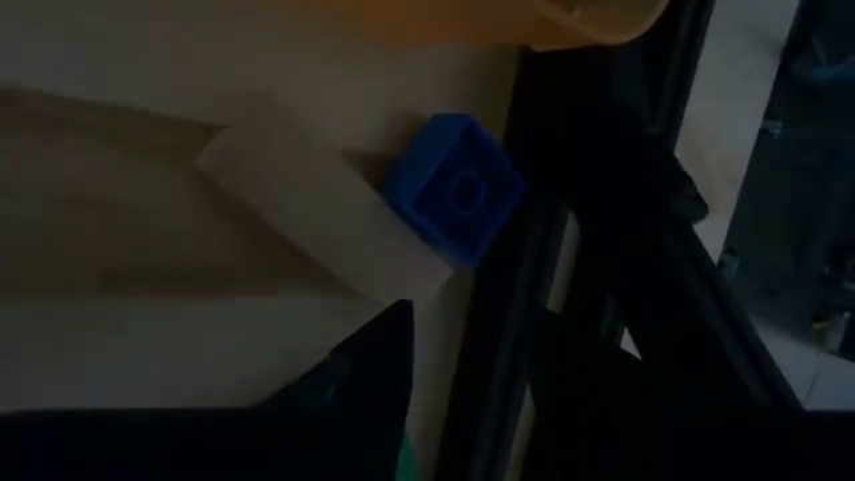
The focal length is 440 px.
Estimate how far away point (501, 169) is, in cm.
12.6
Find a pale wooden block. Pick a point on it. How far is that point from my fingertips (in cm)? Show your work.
Where the fingertips would meet: at (472, 315), depth: about 10.9 cm
Pale wooden block: at (281, 169), depth: about 11.7 cm
Ahead = object depth - fingertip depth = 11.7 - 10.9 = 0.8 cm
Right of the fingertips: about -5.1 cm
Down from the fingertips: about -3.8 cm
Total distance = sqrt(ahead^2 + right^2 + down^2) = sqrt(0.8^2 + (-5.1)^2 + (-3.8)^2) = 6.4 cm
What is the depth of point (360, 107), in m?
0.124
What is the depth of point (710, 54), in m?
0.203
